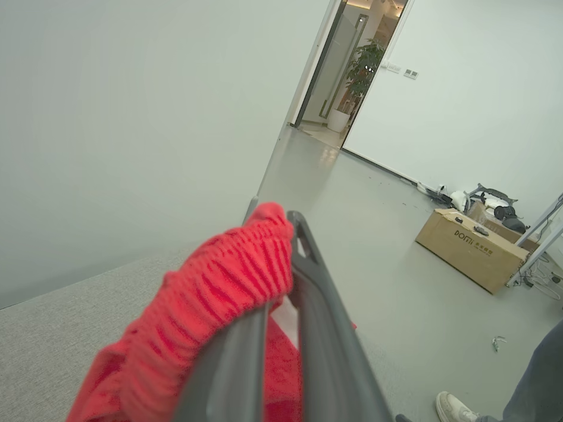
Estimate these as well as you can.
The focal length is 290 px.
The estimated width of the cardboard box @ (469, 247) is 32.1 centimetres.
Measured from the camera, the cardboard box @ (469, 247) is 181.3 centimetres away.
